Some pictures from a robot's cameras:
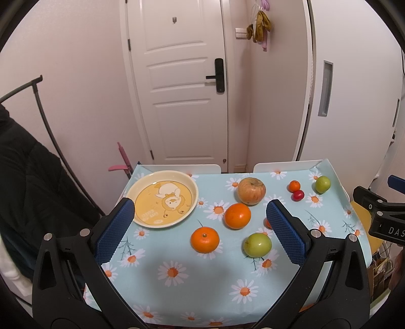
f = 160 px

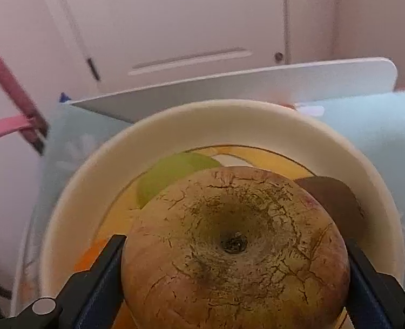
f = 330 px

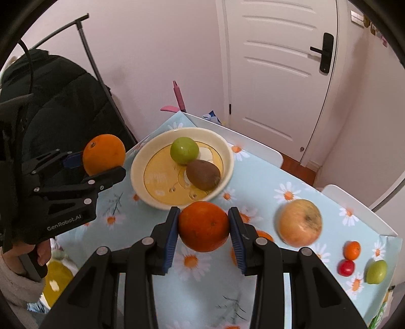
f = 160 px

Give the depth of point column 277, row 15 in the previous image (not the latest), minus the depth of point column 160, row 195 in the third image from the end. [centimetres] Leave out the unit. 64.3
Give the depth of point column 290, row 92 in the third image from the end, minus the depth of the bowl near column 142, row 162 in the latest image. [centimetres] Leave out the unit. 17.9
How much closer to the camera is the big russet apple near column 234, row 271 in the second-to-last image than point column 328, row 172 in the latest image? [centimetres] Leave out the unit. 70.3
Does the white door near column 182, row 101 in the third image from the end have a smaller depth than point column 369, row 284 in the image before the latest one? No
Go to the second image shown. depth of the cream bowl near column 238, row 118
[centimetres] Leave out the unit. 22.2
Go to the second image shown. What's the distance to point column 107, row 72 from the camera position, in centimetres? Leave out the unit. 124.8
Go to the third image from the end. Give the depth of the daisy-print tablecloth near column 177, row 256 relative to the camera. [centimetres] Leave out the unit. 27.5
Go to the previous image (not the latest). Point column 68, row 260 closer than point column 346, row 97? Yes
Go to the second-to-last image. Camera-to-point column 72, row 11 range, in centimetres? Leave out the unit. 101.1
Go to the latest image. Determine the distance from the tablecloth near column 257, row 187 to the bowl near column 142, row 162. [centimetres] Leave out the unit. 23.9
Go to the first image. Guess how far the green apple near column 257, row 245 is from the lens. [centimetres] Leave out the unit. 23.9
